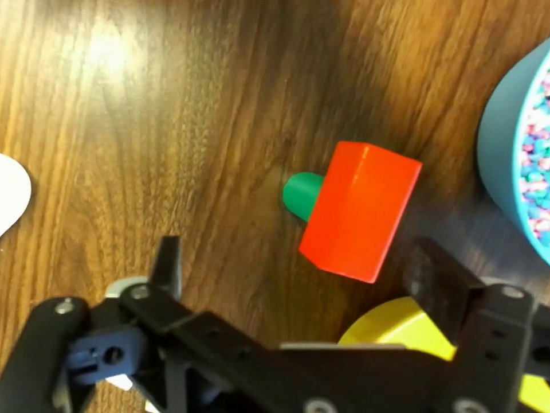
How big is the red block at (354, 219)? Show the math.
Actual size ≈ 6.0 cm
Opposite edges: (335, 273), (381, 148)
Size in pixels = √((381 - 335)² + (273 - 148)²) = 133 px
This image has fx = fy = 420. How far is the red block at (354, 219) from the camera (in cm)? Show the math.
Depth = focal length × actual size / size in pixels = 420 × 6.0 / 133 = 18.9 cm
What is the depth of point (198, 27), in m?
0.25
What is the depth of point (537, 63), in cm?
22.2
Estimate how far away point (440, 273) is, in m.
0.14
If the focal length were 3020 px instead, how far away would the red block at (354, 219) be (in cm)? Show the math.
Depth = focal length × actual size / size in pixels = 3020 × 6.0 / 133 = 136.2 cm
